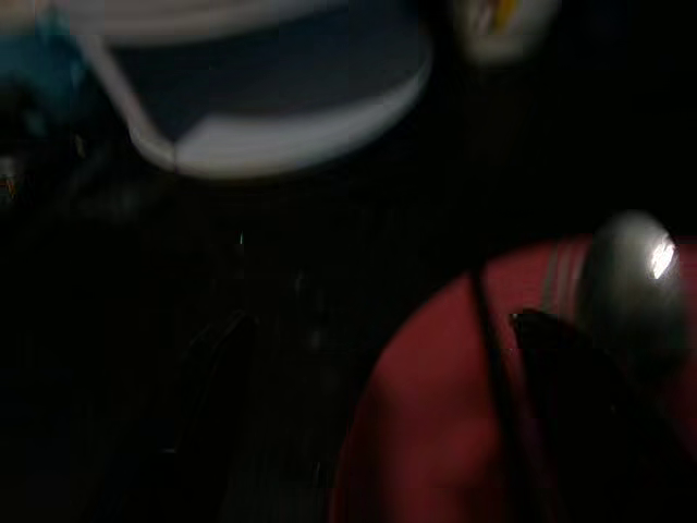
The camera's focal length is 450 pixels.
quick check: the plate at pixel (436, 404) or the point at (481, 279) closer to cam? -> plate at pixel (436, 404)
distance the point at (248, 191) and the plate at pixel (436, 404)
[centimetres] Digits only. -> 16.7
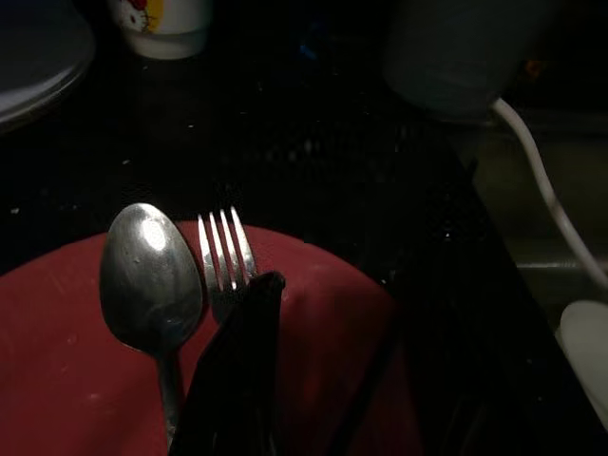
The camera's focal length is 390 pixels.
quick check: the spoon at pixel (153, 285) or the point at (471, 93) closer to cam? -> spoon at pixel (153, 285)
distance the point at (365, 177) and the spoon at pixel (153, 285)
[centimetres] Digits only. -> 14.2
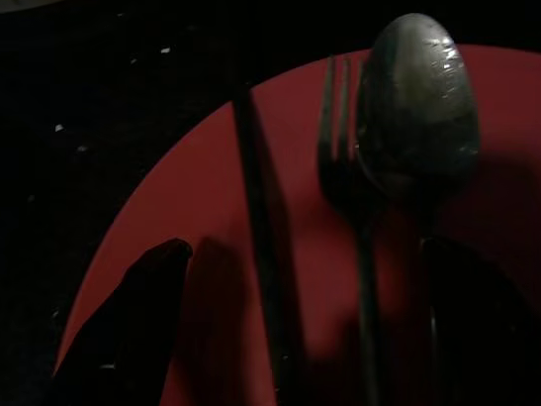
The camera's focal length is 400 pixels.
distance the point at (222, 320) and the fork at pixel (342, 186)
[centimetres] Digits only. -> 4.6
